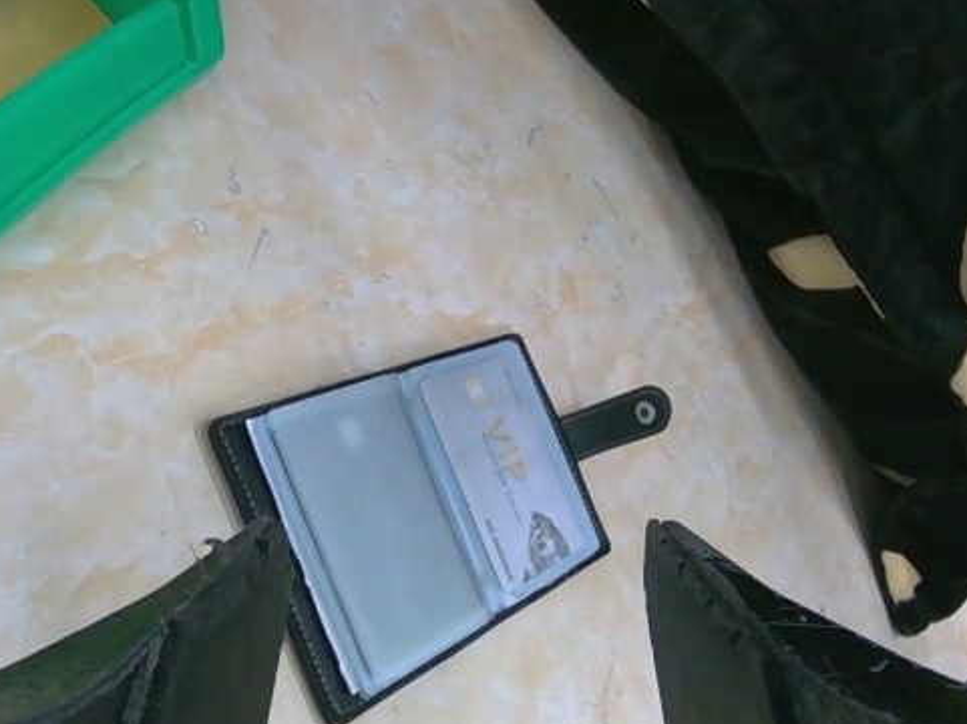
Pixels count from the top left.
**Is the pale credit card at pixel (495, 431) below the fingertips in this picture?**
No.

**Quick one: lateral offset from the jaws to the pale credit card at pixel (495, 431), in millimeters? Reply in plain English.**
Centering the tool tip on the pale credit card at pixel (495, 431) calls for a sideways translation of 12 millimeters to the right.

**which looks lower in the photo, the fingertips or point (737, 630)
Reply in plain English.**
Point (737, 630) is lower in the photo.

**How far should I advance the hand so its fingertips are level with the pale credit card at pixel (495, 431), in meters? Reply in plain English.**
The pale credit card at pixel (495, 431) lies ahead of the gripper tips, along the gripper axis, by 0.139 meters.

